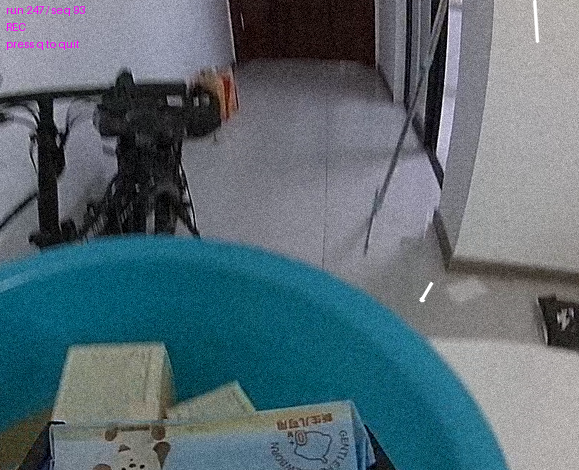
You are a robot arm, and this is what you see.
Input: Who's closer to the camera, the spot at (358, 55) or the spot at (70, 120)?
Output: the spot at (70, 120)
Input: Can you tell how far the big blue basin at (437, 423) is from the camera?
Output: 16.1 centimetres
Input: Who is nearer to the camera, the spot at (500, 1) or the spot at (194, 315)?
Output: the spot at (194, 315)
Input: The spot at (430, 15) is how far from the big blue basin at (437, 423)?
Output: 247.0 centimetres
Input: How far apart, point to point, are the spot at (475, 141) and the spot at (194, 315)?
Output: 126.5 centimetres
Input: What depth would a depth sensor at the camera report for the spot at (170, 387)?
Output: 23.3 centimetres
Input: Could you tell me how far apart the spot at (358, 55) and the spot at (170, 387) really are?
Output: 391.3 centimetres
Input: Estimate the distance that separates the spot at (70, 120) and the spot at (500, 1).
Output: 109.4 centimetres
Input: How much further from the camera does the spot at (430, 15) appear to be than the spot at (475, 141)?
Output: 85.9 centimetres
